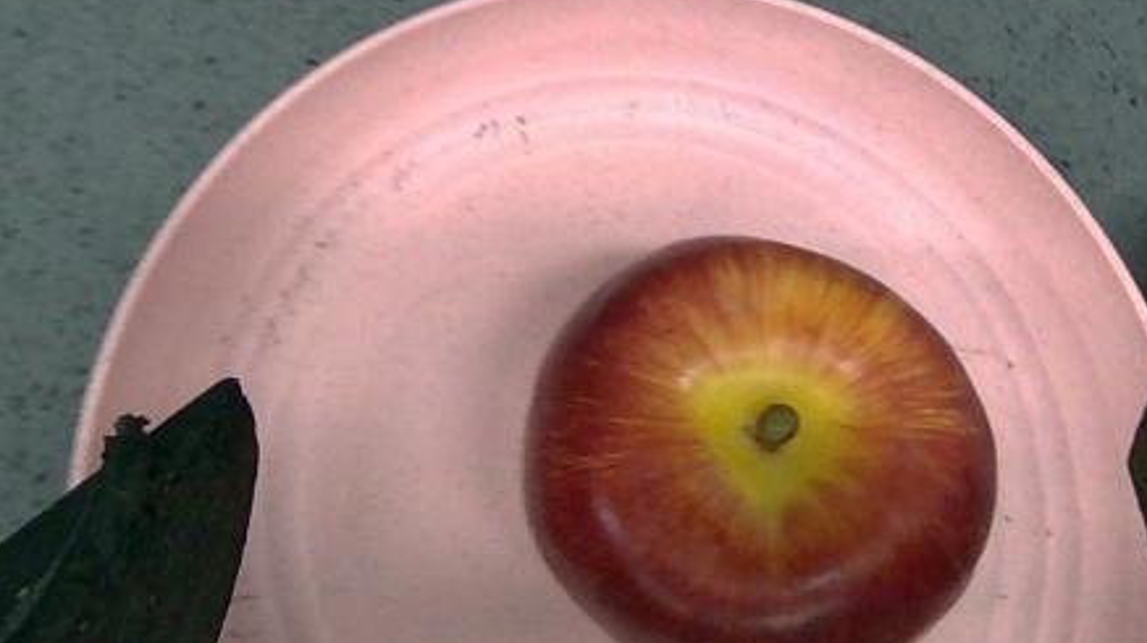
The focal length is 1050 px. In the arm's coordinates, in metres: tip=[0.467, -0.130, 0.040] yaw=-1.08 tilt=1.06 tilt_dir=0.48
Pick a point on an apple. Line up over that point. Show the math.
Apple: at (759, 447)
Where the gripper would land: (627, 582)
Offset right in the picture: about 0.019 m
Offset up in the picture: about 0.019 m
Picture right, in the arm's axes = (cos(yaw), sin(yaw)) = (cos(-1.08), sin(-1.08)) = (0.471, -0.882)
Picture up, in the arm's axes = (-sin(yaw), cos(yaw)) = (0.882, 0.471)
Move = offset right * picture right + offset up * picture up = 0.019 * (0.471, -0.882) + 0.019 * (0.882, 0.471) = (0.026, -0.008) m
Goal = tip + move = (0.467, -0.130) + (0.026, -0.008) = (0.493, -0.138) m
Distance to move = sqrt(0.026^2 + (-0.008)^2) = 0.027 m
Lined up before moving (within 0.02 m)? 0.027 >= 0.02, so no
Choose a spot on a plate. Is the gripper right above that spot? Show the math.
Plate: at (381, 255)
Where the gripper would land: (627, 582)
Offset right in the picture: about -0.052 m
Offset up in the picture: about 0.081 m
Picture right, in the arm's axes = (cos(yaw), sin(yaw)) = (cos(-1.08), sin(-1.08)) = (0.471, -0.882)
Picture up, in the arm's axes = (-sin(yaw), cos(yaw)) = (0.882, 0.471)
Move = offset right * picture right + offset up * picture up = -0.052 * (0.471, -0.882) + 0.081 * (0.882, 0.471) = (0.047, 0.084) m
Goal = tip + move = (0.467, -0.130) + (0.047, 0.084) = (0.514, -0.046) m
Distance to move = sqrt(0.047^2 + 0.084^2) = 0.096 m
Lined up (within 0.02 m)? 0.096 >= 0.02, so no
